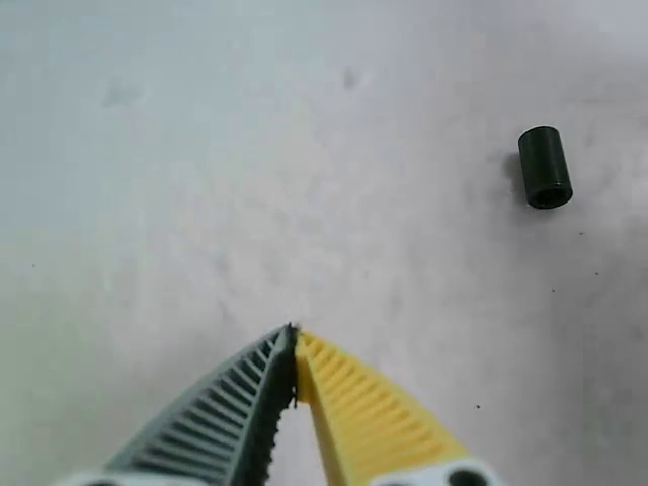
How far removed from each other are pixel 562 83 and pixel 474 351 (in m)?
0.16

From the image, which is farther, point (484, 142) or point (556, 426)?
point (484, 142)

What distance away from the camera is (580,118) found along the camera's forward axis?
0.751 ft

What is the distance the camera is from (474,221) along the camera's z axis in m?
0.21

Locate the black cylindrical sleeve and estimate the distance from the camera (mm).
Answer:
(546, 167), 198 mm

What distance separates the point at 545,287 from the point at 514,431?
0.06 meters

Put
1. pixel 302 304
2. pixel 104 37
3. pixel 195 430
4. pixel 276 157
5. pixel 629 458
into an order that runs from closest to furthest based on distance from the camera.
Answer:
pixel 195 430 < pixel 629 458 < pixel 302 304 < pixel 276 157 < pixel 104 37

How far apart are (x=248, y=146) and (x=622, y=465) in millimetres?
214

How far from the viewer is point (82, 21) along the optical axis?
0.33m

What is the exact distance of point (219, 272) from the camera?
21.0cm

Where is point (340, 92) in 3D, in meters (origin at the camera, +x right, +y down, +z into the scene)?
(0.008, -0.087, 0.260)

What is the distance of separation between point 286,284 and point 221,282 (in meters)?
0.03

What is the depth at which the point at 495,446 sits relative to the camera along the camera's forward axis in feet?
0.53

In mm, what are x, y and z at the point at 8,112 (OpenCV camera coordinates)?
(-202, -84, 290)

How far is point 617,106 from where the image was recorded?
0.23 metres

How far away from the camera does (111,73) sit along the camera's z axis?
29.7 centimetres

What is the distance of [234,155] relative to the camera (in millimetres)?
247

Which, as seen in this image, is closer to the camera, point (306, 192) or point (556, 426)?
point (556, 426)
